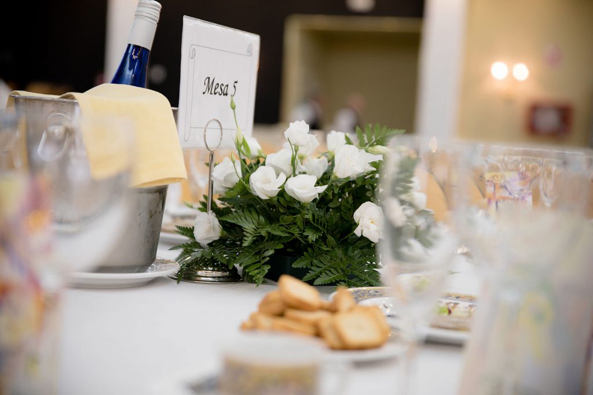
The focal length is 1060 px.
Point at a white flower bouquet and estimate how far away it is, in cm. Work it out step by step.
Position in the image: (294, 210)
Edges: (175, 247), (412, 176)
Size in the image = √((412 - 175)² + (247 - 176)²) = 247 px
Actual size ≈ 31.0 cm
Depth = focal length × actual size / size in the image = 1060 × 31.0 / 247 = 133.0 cm
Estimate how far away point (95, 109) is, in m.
1.197
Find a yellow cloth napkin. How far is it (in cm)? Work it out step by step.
Position in the image: (147, 129)
Edges: (15, 91), (186, 172)
Size in the image = √((186 - 15)² + (172 - 91)²) = 189 px
Actual size ≈ 21.7 cm
Depth = focal length × actual size / size in the image = 1060 × 21.7 / 189 = 121.7 cm
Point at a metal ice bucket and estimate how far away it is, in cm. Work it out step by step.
Position in the image: (139, 198)
Edges: (29, 96), (154, 258)
Size in the image = √((154 - 29)² + (258 - 96)²) = 205 px
Actual size ≈ 24.2 cm
Depth = focal length × actual size / size in the image = 1060 × 24.2 / 205 = 125.1 cm
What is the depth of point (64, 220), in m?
0.911
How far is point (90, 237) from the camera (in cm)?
92.1
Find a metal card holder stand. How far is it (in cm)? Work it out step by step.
Position in the image: (212, 270)
Edges: (211, 283), (213, 118)
Size in the image = √((213 - 211)² + (283 - 118)²) = 165 px
Actual size ≈ 20.7 cm
Depth = focal length × actual size / size in the image = 1060 × 20.7 / 165 = 133.0 cm
